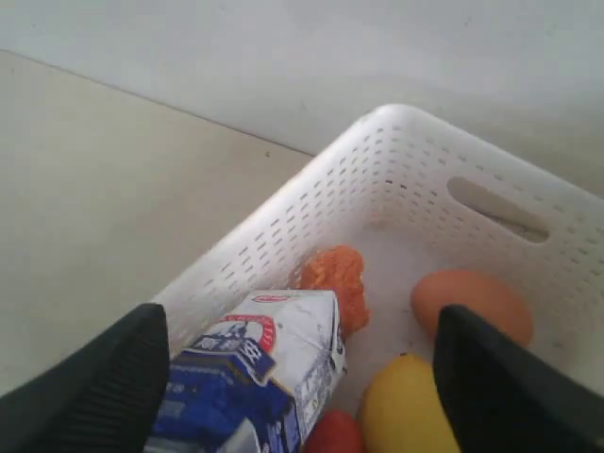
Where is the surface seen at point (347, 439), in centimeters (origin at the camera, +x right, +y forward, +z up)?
(1.8, 18.1, -8.9)

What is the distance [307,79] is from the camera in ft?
0.973

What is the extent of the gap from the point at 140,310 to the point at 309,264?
5.91 inches

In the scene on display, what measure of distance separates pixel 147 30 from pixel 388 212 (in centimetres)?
21.4

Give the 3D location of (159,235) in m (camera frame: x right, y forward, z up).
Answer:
(-0.094, 0.312, -0.018)

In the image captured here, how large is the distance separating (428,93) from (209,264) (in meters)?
0.155

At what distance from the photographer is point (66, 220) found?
1.067 feet

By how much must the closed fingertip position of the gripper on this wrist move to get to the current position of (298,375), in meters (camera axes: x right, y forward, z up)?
(-0.002, 0.049, -0.027)

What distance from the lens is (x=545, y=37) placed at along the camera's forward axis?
210 millimetres

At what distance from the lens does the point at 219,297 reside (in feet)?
0.681

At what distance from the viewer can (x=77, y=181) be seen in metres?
0.347

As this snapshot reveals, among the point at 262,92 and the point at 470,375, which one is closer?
the point at 470,375

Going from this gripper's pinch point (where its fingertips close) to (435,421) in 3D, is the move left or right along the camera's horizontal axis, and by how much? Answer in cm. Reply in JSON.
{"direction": "right", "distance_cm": 5.2}

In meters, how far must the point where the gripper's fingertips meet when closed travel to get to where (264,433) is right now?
0.047

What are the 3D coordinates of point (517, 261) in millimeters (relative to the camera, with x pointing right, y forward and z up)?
(114, 244, -28)

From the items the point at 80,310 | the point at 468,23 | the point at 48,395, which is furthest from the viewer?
the point at 80,310

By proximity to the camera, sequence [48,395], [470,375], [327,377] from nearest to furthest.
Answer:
[48,395]
[470,375]
[327,377]

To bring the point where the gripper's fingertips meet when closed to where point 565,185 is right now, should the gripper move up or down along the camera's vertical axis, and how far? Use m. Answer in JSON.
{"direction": "up", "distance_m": 0.044}

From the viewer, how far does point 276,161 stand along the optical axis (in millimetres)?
344

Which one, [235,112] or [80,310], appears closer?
[80,310]

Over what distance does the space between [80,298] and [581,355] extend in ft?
0.928

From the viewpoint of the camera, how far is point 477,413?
0.317 ft

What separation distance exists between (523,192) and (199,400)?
0.170 m

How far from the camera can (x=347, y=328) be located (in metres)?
0.232

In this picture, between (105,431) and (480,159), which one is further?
(480,159)

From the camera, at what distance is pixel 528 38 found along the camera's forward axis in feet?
0.701

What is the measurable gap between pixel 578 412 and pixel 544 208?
16.5 cm
